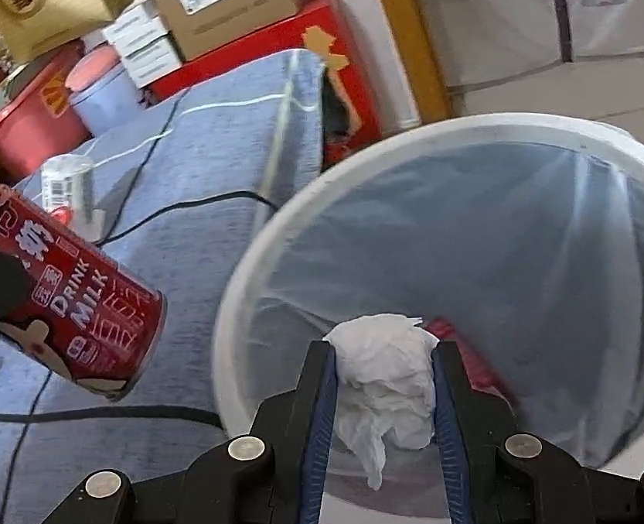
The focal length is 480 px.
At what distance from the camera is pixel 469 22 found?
115.6 centimetres

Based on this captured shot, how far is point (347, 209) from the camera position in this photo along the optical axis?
0.978 feet

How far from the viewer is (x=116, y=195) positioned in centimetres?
43.0

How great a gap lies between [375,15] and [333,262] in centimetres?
81.9

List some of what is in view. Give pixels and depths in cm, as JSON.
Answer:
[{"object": "blue checked tablecloth", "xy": [197, 176], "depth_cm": 36.5}, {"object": "crumpled white tissue", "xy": [386, 392], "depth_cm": 12.2}]

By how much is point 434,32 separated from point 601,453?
48.29 inches

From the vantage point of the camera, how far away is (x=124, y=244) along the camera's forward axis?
347mm

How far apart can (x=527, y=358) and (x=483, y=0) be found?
3.768 feet

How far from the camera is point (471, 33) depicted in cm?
118.1

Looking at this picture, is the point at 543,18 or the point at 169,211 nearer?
the point at 169,211

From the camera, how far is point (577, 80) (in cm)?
113.8

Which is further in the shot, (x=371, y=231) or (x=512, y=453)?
(x=371, y=231)

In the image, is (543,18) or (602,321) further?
(543,18)

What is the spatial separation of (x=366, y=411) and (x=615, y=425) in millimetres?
207

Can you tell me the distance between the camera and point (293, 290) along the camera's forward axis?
279 millimetres

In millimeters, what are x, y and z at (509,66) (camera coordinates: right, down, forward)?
(542, -573, 1236)

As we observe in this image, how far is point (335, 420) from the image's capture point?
0.127 metres

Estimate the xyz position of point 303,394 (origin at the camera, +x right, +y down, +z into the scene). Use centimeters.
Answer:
(-0.4, 2.8, 10.0)
